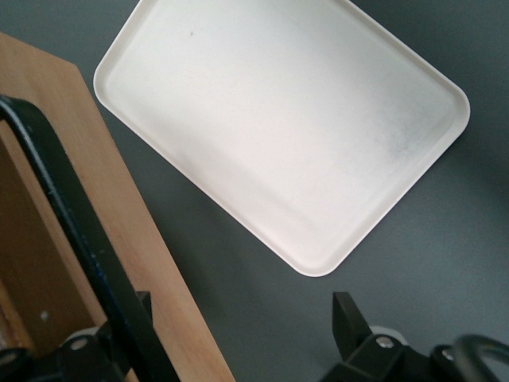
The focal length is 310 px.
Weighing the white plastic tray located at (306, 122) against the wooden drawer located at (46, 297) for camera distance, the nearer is the wooden drawer.
